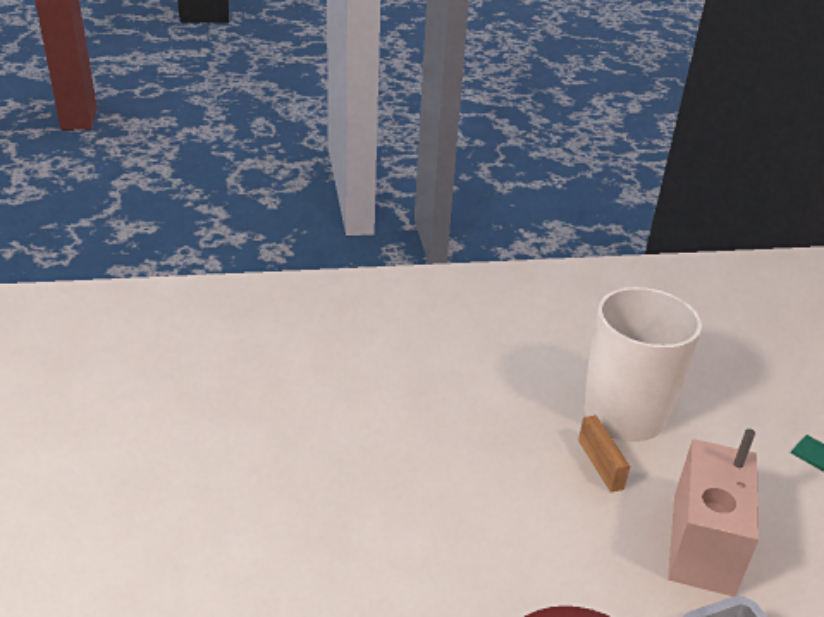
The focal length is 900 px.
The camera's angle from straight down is 55°.
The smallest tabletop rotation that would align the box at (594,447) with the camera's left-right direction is 74°.
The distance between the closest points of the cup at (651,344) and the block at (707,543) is 59mm.
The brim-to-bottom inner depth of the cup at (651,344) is 105mm.
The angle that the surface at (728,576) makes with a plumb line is 0°.
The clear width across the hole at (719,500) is 24mm.
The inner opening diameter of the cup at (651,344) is 78mm.
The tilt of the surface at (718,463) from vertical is 90°.
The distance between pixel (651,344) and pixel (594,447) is 100mm.
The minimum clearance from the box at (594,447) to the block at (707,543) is 40mm.
